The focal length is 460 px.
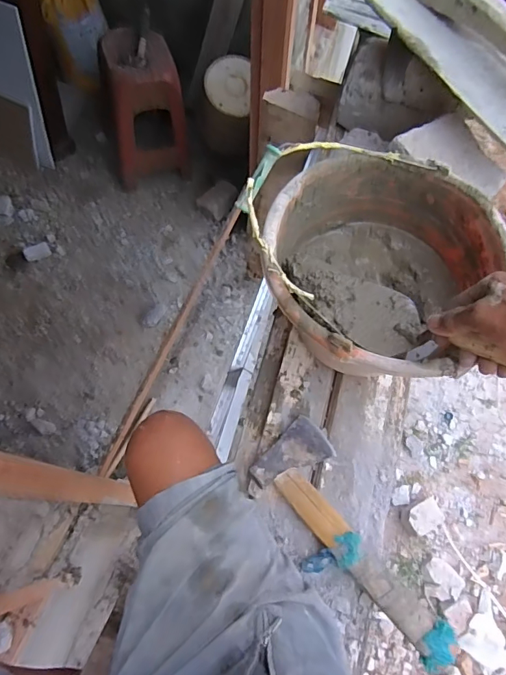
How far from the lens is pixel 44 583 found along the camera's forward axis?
101.1 cm

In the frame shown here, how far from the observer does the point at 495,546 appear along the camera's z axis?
1744 millimetres

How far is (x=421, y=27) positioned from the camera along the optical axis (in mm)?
580

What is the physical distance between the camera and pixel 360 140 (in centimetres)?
73.3

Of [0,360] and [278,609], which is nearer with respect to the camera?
[278,609]

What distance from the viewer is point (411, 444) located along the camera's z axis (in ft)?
6.301

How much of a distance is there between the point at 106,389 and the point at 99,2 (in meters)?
1.911

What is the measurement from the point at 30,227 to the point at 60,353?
66.3 cm

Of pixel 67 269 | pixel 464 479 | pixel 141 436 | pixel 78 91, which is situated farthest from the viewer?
pixel 78 91

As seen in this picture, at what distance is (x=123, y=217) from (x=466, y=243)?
1.920 m

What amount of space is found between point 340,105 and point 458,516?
1.661 m

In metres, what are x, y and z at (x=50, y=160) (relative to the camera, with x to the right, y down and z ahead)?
(-0.975, -0.857, 2.275)

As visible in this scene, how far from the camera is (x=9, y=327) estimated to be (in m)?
1.936

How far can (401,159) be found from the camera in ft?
1.765

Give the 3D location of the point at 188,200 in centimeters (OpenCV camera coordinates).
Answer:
(-32.1, -69.5, 234.1)

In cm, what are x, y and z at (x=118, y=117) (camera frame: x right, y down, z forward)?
(-54.8, -90.2, 190.9)

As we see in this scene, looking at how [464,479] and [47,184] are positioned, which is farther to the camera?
[47,184]

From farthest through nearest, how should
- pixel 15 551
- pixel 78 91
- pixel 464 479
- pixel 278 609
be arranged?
pixel 78 91 > pixel 464 479 > pixel 15 551 > pixel 278 609

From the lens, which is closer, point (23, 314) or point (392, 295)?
point (392, 295)

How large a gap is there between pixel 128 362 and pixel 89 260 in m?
0.535

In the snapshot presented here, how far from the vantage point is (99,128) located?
2387mm

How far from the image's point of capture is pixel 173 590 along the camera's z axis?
0.476 metres

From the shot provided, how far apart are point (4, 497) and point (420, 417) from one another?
1642 mm
